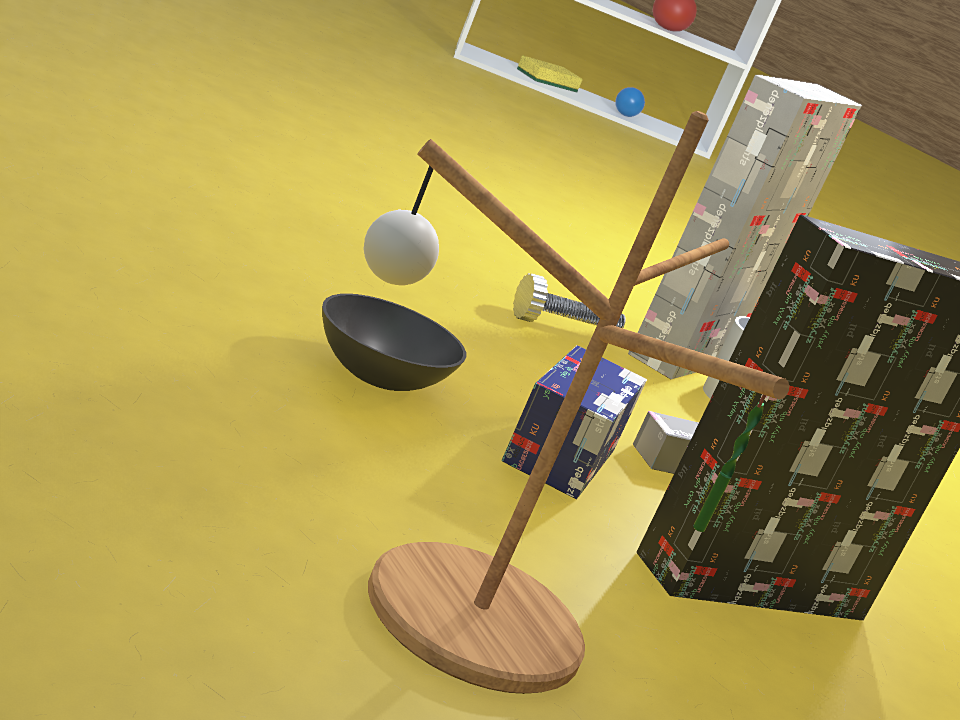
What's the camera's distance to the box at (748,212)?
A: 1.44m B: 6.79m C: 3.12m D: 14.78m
A
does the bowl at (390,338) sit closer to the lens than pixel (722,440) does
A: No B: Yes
A
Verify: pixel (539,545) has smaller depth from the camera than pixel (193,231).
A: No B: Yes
B
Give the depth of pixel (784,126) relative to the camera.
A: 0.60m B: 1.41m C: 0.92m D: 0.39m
B
